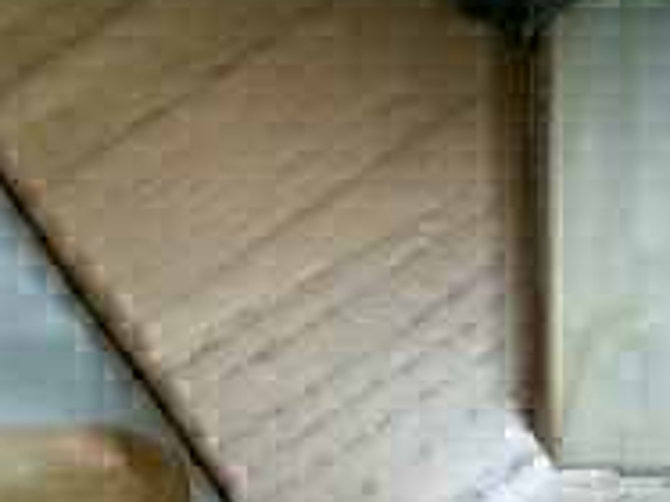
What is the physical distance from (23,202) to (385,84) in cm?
6.5

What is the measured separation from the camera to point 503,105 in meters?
0.187

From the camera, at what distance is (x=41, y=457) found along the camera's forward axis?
163 mm

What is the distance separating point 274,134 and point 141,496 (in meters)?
0.064

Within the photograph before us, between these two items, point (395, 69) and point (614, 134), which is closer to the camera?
point (614, 134)

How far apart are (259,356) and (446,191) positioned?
43 mm

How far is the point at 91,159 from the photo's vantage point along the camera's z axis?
19.2 cm

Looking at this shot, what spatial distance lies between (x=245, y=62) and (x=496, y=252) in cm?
5.4

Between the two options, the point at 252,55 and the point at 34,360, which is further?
the point at 252,55

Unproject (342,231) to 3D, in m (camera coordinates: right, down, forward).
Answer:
(0.001, -0.003, 0.189)

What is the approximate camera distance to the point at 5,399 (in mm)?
165

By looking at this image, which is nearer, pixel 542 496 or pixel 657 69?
pixel 657 69

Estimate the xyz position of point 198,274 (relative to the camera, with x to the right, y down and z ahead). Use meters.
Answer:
(-0.023, 0.004, 0.191)

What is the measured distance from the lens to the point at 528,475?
188mm

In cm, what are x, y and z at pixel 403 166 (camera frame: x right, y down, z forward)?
(1.2, -1.4, 18.8)

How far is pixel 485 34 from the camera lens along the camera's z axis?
0.187 metres

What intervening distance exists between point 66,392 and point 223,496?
37 mm

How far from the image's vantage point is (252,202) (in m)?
0.190

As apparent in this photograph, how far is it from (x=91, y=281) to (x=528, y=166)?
7.7 cm

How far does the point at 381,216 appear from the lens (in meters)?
0.189

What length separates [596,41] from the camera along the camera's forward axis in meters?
0.155
